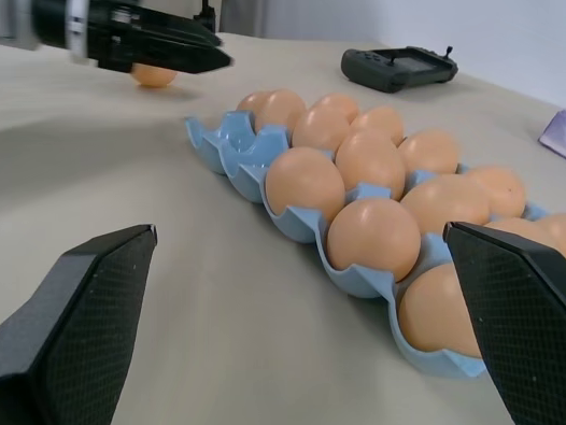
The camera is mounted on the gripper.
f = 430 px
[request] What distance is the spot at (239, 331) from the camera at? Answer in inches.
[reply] 7.3 inches.
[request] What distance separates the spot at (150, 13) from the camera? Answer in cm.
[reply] 31.1 centimetres.
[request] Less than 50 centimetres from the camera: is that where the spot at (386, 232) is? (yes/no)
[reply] Yes.
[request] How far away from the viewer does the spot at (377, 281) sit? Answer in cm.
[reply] 18.4 centimetres.
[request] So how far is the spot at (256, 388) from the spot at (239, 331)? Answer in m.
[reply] 0.029 metres.
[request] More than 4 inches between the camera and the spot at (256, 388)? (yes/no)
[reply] Yes.
